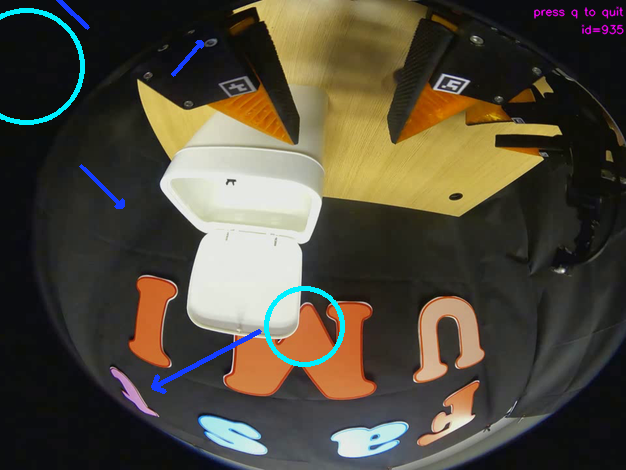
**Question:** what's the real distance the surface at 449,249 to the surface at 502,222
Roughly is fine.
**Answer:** 30 cm

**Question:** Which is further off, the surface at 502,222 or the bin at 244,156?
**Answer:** the surface at 502,222

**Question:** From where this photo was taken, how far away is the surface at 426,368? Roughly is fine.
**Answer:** 41 cm

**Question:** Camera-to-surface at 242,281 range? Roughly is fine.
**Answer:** 34 cm

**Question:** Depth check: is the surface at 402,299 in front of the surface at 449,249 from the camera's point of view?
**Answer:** yep

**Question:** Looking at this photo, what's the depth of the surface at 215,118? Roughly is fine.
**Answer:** 22 cm

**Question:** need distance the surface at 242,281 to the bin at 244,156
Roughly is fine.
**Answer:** 24 cm

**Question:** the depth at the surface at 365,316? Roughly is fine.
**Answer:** 48 cm

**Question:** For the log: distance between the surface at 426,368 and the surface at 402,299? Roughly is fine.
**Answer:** 26 cm

